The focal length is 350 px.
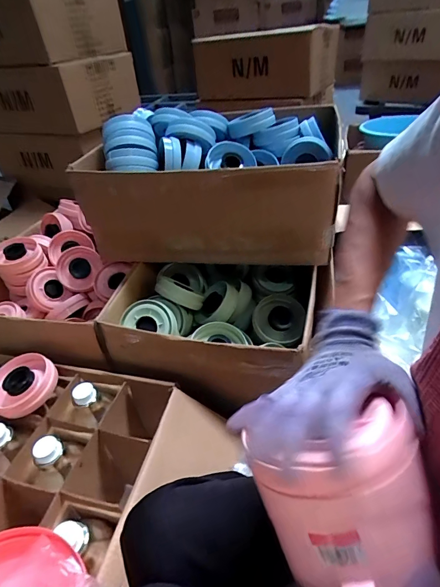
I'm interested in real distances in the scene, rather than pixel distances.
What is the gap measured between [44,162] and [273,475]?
83.08 inches

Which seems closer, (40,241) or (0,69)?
(40,241)

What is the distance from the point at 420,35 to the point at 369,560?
9.319ft

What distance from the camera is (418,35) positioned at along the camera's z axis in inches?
85.04

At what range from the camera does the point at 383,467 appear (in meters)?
0.238

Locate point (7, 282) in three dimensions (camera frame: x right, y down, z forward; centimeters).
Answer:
(-61.9, -3.1, 102.4)

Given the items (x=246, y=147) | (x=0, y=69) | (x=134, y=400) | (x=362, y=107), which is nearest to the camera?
(x=134, y=400)

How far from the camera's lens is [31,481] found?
65.2 centimetres

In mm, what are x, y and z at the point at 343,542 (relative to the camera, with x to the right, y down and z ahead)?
(84, 169, 238)

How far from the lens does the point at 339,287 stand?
0.376 m

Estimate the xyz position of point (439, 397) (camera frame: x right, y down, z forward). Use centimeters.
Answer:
(15.1, 7.2, 24.2)

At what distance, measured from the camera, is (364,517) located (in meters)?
0.233

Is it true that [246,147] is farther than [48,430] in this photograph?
Yes

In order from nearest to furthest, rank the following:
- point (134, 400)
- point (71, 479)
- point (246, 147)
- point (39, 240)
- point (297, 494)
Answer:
point (297, 494) → point (71, 479) → point (134, 400) → point (246, 147) → point (39, 240)

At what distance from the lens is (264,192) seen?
2.321 ft

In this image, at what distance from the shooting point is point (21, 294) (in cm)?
106.2

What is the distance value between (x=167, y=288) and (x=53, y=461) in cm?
43.1

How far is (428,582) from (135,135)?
959 mm

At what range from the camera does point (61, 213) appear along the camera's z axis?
120.6 cm

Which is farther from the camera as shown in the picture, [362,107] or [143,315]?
[362,107]

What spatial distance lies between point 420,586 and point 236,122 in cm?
101.3

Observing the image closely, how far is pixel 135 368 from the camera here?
0.823m

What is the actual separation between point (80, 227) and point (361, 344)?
111.8cm
